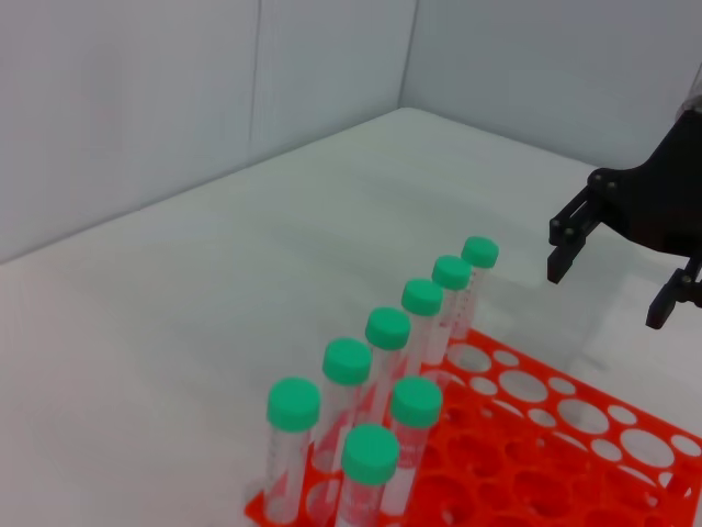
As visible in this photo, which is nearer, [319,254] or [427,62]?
[319,254]

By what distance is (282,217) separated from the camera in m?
0.645

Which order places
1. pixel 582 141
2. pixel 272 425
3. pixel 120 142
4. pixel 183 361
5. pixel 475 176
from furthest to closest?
pixel 582 141, pixel 475 176, pixel 120 142, pixel 183 361, pixel 272 425

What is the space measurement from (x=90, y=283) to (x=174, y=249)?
0.080m

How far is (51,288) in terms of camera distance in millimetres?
491

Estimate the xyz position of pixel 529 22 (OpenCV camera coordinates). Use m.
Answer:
(0.246, -0.323, 0.894)

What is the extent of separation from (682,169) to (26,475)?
394 millimetres

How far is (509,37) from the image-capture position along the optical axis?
914 millimetres

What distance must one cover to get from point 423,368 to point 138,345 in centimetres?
19.5

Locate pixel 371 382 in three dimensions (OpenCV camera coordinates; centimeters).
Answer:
(1.4, 5.8, 33.3)

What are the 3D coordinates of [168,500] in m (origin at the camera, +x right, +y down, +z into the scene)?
(-0.092, 0.123, 0.354)

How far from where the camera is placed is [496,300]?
1.901 feet

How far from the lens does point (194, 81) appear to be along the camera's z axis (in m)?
0.611

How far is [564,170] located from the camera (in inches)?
34.99

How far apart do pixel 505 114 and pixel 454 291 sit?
2.139 ft

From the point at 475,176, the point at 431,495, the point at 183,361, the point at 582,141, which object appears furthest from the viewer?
the point at 582,141

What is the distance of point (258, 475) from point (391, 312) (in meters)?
0.129

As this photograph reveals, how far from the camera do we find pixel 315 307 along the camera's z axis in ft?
1.720

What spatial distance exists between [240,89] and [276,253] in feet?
0.628

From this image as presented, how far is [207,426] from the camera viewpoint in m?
0.402

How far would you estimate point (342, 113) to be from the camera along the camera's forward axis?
878mm

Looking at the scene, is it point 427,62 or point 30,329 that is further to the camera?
point 427,62

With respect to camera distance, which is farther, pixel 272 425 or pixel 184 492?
pixel 184 492
